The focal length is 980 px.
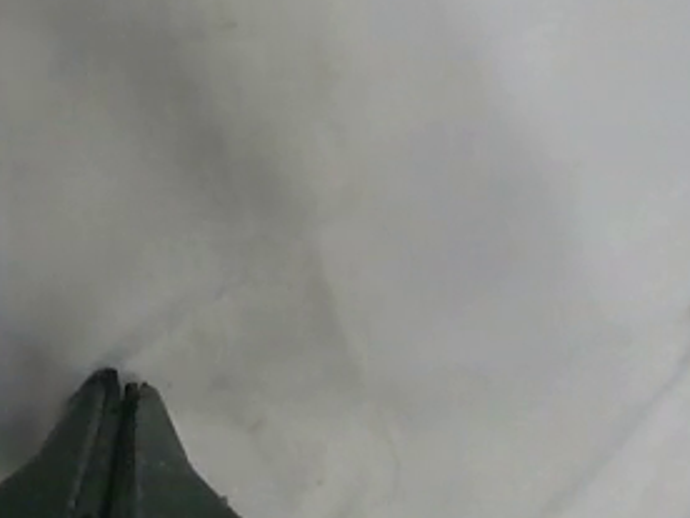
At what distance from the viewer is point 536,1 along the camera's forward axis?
0.167 m

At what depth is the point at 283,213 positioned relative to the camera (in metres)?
0.154

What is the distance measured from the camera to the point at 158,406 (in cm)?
12.9

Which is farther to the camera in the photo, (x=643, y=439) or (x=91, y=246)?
(x=643, y=439)

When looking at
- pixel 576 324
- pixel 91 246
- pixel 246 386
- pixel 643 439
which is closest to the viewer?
pixel 91 246

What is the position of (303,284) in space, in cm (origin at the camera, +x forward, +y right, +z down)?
(16.3, -0.7, 0.4)

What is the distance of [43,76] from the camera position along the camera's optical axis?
123 millimetres

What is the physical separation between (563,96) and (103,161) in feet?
0.282

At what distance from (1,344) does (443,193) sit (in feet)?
0.259

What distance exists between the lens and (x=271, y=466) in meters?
0.177

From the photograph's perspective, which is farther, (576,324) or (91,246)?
(576,324)

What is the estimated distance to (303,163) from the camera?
6.00 inches

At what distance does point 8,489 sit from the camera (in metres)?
0.095

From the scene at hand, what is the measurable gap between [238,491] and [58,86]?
3.30 inches

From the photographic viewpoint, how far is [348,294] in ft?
0.555

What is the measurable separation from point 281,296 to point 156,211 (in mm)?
29

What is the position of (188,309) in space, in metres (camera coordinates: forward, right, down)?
(0.151, -0.024, 0.008)

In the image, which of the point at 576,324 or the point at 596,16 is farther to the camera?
the point at 576,324

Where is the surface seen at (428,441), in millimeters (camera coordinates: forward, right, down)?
(199, 16, 36)

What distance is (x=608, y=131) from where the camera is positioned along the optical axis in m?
0.191

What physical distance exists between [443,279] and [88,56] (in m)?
0.081

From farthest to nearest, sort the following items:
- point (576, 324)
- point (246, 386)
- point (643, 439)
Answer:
point (643, 439)
point (576, 324)
point (246, 386)

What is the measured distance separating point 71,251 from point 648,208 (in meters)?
0.122
